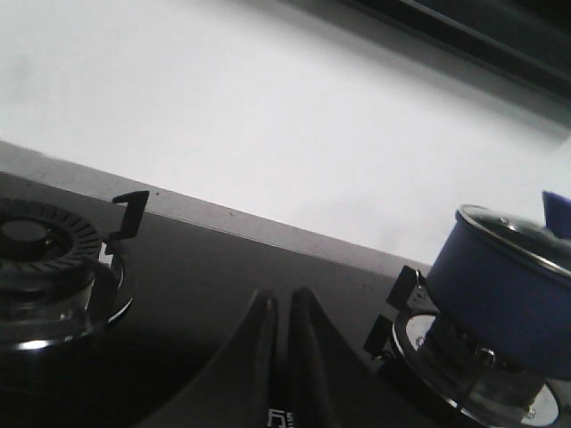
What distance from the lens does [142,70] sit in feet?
1.760

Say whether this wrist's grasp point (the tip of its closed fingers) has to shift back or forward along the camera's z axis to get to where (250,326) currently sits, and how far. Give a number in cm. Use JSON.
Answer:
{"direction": "back", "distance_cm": 2.7}

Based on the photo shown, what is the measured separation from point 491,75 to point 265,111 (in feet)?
1.028

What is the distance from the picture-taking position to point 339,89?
1.914ft

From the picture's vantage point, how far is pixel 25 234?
33.8cm

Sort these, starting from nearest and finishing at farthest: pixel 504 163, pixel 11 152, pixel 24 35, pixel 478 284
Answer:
pixel 478 284
pixel 24 35
pixel 11 152
pixel 504 163

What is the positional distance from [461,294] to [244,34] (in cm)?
38.2

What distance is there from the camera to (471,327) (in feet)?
1.194

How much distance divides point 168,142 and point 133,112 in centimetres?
5.5

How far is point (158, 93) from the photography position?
1.801ft

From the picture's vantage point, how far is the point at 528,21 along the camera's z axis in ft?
1.710

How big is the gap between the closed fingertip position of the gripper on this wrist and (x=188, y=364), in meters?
0.239

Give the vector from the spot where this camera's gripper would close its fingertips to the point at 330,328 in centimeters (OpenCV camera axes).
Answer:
(1.0, -0.6, -2.6)

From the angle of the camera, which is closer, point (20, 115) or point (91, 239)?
point (91, 239)

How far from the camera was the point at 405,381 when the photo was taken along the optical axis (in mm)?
389

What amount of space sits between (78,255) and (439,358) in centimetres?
32.4

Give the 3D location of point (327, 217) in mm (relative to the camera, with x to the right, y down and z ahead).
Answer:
(62, 31, 651)

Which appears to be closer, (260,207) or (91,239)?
(91,239)

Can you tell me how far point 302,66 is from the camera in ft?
1.851

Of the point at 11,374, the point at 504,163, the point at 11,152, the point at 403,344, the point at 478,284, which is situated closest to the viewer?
the point at 11,374

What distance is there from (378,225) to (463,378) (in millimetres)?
305

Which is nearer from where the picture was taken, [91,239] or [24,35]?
[91,239]

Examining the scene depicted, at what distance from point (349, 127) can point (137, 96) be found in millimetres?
278

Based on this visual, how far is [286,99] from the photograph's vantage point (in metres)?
0.577

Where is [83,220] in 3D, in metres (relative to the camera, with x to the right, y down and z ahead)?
(-0.178, 0.022, 0.390)

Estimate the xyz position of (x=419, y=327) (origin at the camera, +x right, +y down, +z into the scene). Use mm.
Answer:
(140, 138, 463)

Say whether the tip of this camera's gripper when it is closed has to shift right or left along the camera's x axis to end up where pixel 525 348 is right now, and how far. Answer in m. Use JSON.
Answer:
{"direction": "right", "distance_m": 0.185}
